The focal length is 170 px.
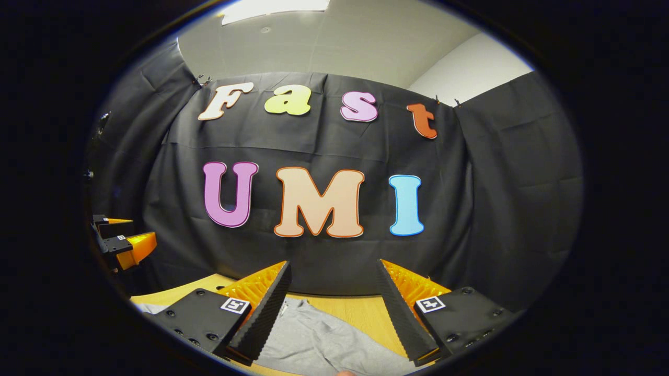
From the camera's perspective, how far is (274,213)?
0.661 metres

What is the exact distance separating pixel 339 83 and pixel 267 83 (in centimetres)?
46.7

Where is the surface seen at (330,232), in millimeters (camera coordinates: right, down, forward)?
(-21, 186, 675)

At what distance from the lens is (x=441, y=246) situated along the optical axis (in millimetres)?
683

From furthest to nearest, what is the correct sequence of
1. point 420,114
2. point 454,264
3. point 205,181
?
1. point 420,114
2. point 454,264
3. point 205,181

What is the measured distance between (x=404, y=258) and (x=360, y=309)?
1.052 ft

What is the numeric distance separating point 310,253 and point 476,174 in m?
1.072

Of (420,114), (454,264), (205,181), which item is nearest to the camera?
(205,181)

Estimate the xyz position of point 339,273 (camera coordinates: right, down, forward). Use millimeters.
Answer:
(19, 399, 645)

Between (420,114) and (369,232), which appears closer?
(369,232)

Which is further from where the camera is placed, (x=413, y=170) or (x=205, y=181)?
(x=413, y=170)

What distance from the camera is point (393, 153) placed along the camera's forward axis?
0.803m

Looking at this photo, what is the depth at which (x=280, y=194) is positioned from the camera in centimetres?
67.5

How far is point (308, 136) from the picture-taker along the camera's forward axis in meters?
0.745

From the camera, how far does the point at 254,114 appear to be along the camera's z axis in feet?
2.222

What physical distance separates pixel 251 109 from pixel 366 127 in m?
0.611

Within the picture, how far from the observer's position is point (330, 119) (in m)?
0.814

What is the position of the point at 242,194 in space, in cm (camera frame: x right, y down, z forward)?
(-38.0, 1.0, 61.4)

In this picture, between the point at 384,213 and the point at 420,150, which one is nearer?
the point at 384,213

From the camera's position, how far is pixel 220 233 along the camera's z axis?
1.994 ft

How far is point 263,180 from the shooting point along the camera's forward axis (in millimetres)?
669

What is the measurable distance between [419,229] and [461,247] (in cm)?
33.9

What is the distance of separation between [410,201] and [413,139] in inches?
16.69
